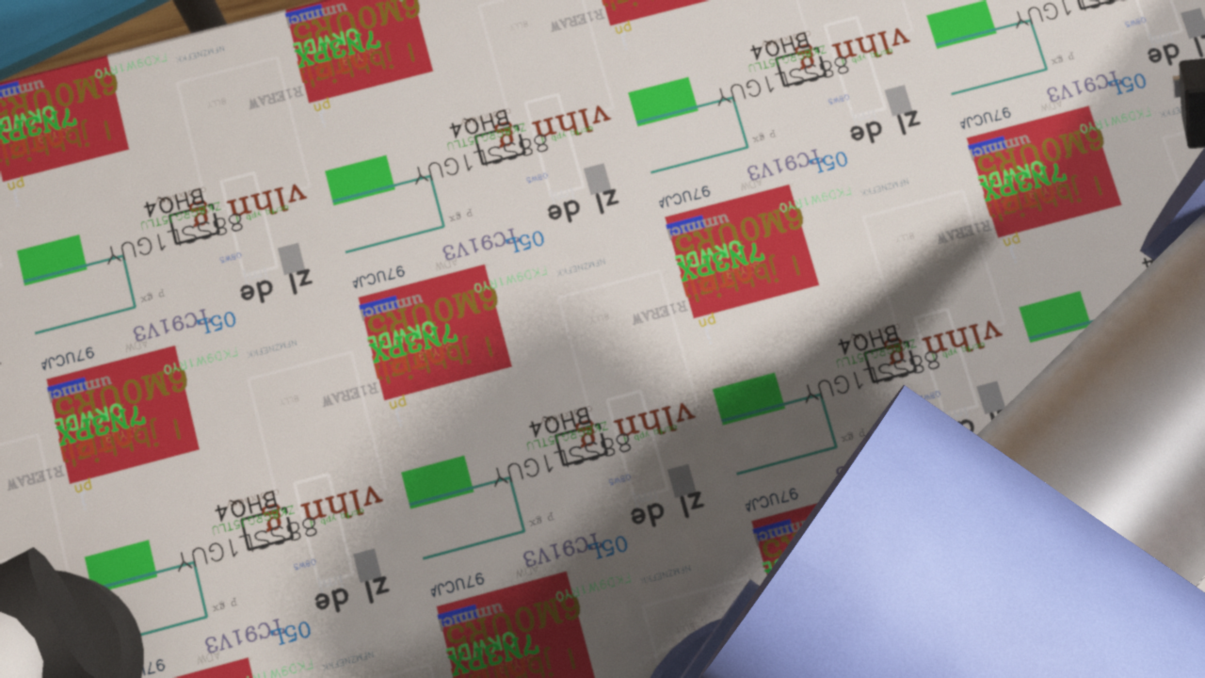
Of pixel [72, 611] and pixel [725, 72], the one in front from the camera's view is pixel [72, 611].
From the lens, pixel [883, 299] is about 40.9 in away.
The z-distance from the camera to pixel [207, 536] is 39.9 in.
Pixel [789, 662] is at a depth of 20.1 in.
The vector from pixel [120, 654] to pixel [72, 611] has a length of 2.6 in.
From the viewpoint of this photo, pixel [120, 654] is 38.1 in away.
